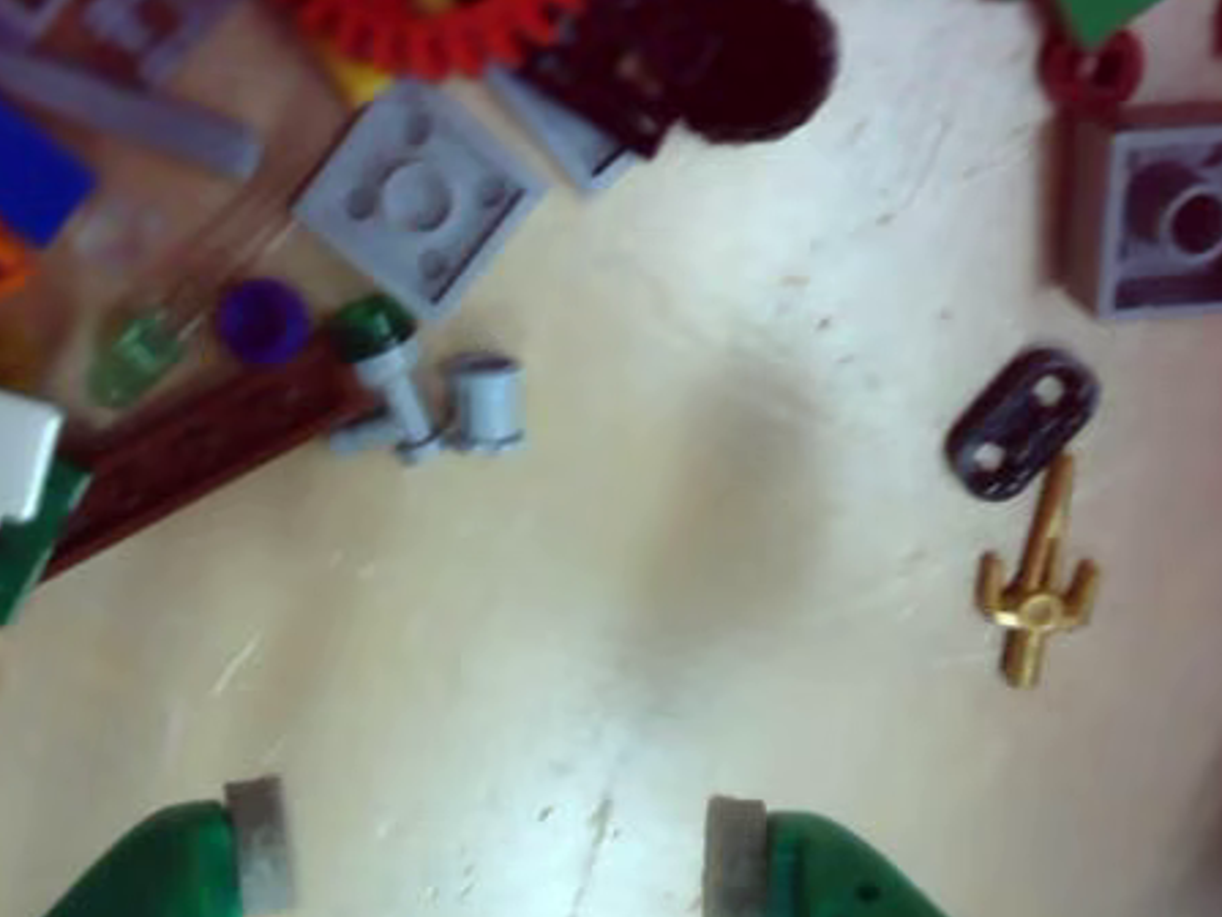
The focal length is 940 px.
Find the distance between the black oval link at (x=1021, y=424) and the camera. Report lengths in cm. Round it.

15

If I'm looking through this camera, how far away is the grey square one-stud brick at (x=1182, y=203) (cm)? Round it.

14

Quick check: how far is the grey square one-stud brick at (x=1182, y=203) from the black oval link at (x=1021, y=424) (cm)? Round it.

4

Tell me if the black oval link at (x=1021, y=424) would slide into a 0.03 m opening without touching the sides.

Yes

